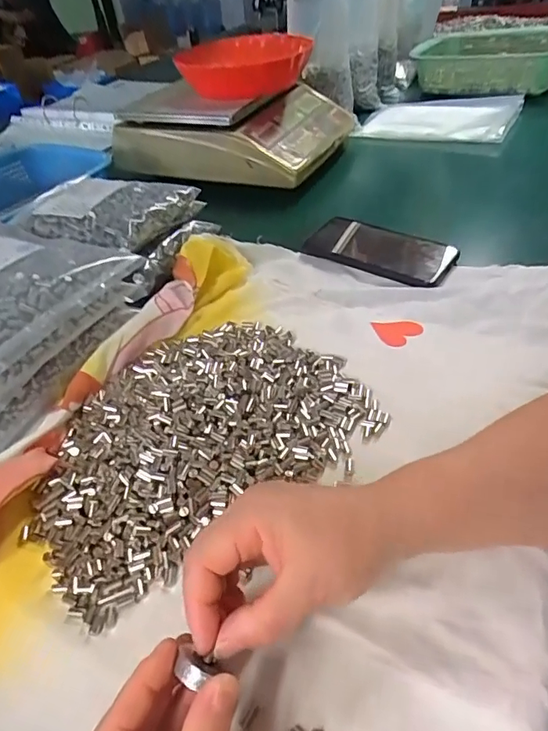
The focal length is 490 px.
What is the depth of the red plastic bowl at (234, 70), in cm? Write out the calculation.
Opposite edges: (172, 61), (312, 49)
True size ≈ 22.3 cm
Size in pixels = √((312 - 172)² + (61 - 49)²) = 141 px
Distance from the camera = focal length · true size / size in pixels = 490 · 22.3 / 141 = 77.5 cm
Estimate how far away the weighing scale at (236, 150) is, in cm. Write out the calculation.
Opposite edges: (113, 164), (353, 127)
True size ≈ 40.6 cm
Size in pixels = √((353 - 113)² + (164 - 127)²) = 243 px
Distance from the camera = focal length · true size / size in pixels = 490 · 40.6 / 243 = 81.9 cm
